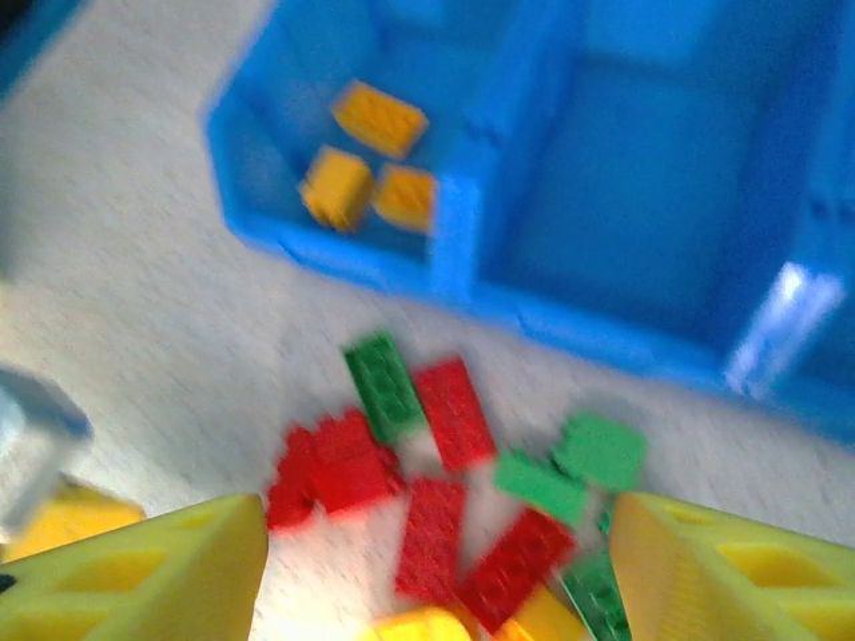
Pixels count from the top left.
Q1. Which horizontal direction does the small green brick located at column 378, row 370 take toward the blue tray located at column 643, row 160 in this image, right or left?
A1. right

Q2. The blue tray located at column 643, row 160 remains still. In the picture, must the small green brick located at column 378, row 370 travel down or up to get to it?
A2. up

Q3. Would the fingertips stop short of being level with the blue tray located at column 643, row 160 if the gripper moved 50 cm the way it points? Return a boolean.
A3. false

